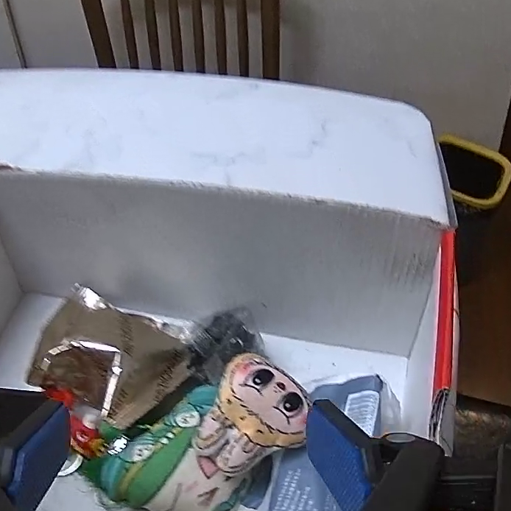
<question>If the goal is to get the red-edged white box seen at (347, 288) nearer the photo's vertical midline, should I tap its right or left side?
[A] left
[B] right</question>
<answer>B</answer>
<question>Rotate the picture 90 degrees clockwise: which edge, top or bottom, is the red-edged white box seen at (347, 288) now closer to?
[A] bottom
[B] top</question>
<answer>A</answer>
